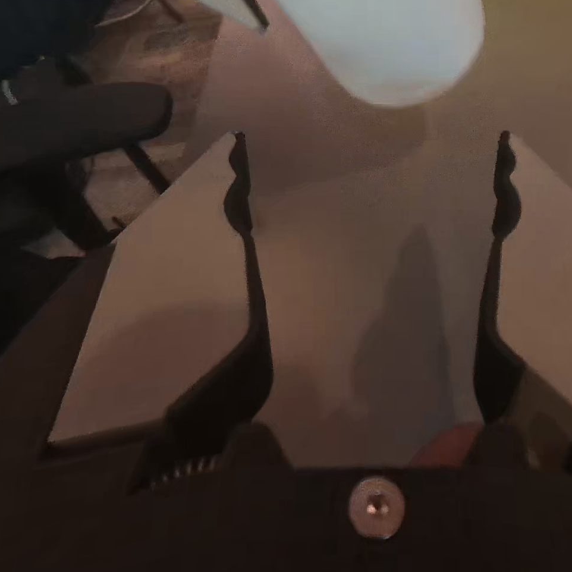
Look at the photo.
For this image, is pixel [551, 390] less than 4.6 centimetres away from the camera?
no
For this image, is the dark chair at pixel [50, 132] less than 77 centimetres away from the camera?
yes
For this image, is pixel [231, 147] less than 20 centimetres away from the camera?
yes
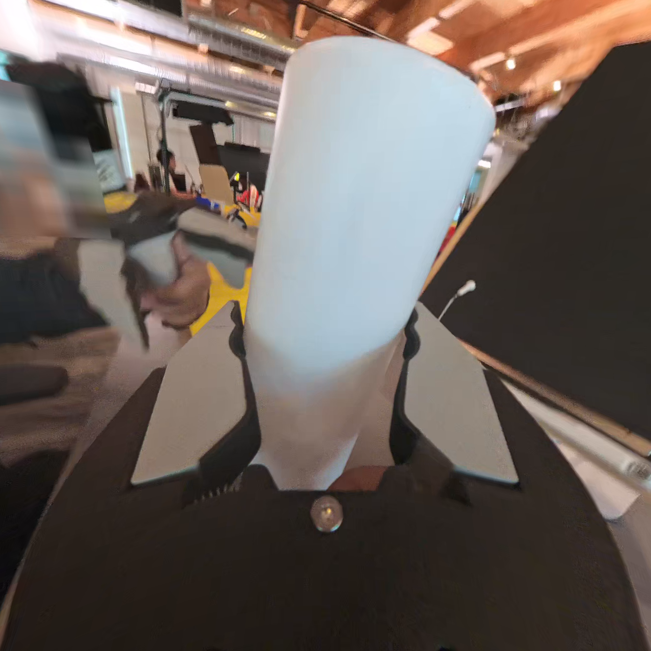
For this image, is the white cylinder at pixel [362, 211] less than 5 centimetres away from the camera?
no
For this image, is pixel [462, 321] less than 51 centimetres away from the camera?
yes
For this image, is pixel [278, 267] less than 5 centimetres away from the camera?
no
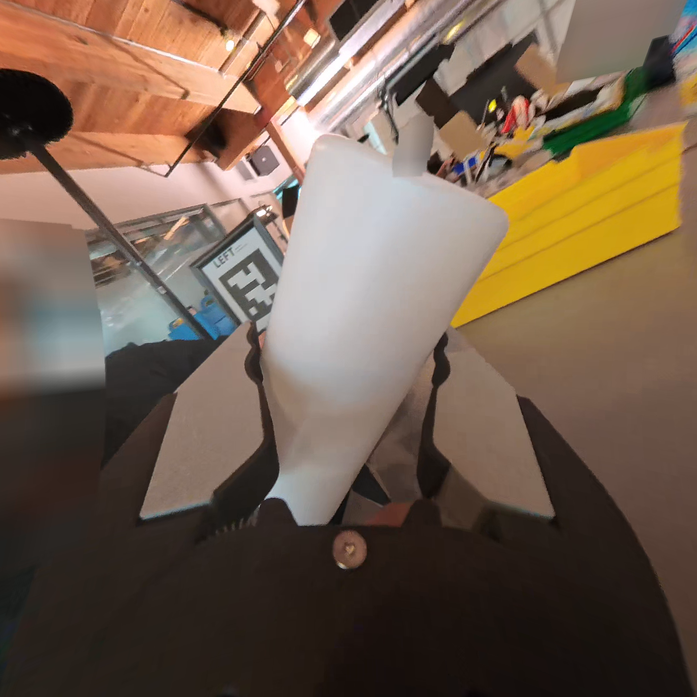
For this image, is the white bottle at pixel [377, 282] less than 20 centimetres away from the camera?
yes
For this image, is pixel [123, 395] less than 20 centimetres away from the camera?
no
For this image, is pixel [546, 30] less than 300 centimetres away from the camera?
no
